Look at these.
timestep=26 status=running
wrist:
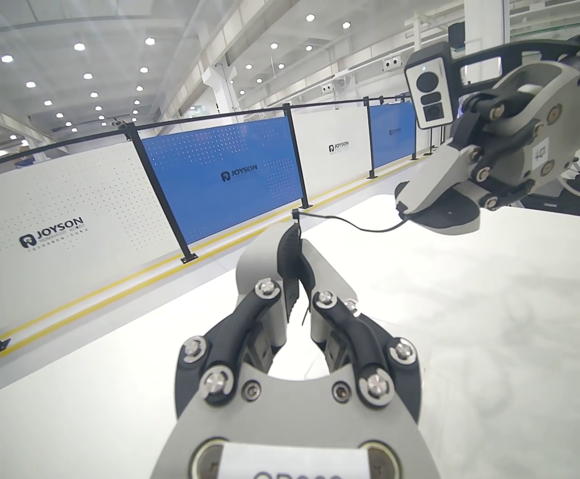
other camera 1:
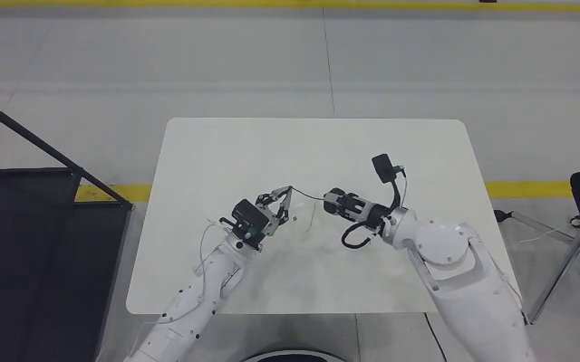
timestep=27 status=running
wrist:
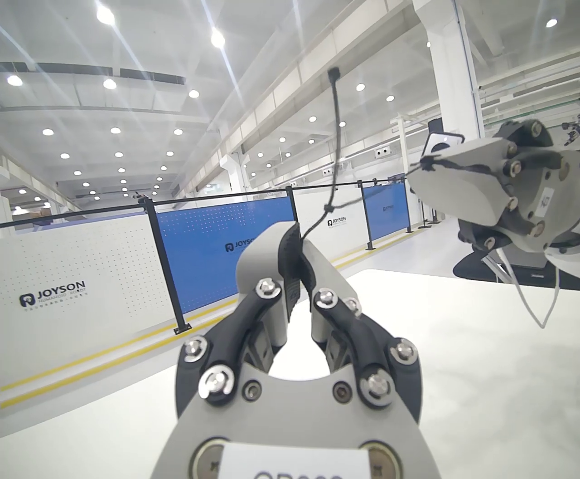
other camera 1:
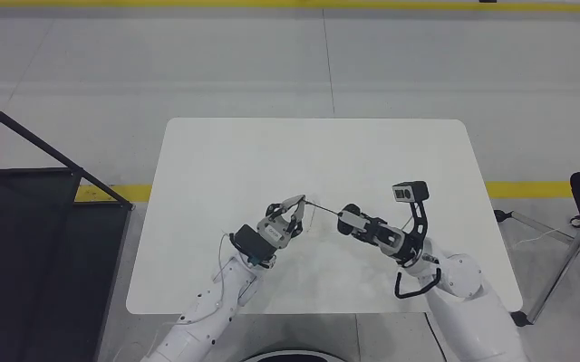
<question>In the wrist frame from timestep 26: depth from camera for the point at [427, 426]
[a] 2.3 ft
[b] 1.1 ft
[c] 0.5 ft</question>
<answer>c</answer>
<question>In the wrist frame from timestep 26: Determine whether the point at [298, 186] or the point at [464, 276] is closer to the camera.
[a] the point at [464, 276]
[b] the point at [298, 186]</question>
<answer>a</answer>
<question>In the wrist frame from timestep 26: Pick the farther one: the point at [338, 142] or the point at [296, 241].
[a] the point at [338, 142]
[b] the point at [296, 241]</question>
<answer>a</answer>
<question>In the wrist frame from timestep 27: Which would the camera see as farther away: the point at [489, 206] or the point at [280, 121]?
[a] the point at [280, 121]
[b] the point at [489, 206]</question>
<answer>a</answer>
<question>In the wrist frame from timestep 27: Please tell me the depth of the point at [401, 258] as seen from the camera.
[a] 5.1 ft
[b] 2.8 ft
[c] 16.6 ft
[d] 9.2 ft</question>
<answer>d</answer>
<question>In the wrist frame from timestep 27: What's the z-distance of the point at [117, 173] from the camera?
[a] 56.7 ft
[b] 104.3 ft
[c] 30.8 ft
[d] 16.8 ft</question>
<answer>d</answer>
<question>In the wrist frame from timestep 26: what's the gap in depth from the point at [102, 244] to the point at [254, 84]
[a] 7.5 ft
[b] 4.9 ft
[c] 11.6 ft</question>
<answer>c</answer>
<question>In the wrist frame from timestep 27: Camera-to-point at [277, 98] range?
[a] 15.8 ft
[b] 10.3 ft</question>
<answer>a</answer>
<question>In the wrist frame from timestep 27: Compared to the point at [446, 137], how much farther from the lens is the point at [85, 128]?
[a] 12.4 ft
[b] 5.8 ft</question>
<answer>a</answer>
